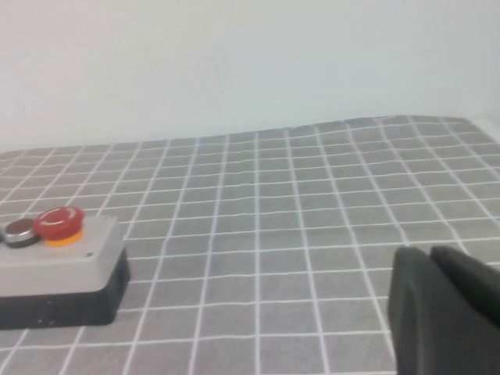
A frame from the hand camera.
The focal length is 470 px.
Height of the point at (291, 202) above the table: 0 inches
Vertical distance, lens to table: 10 inches
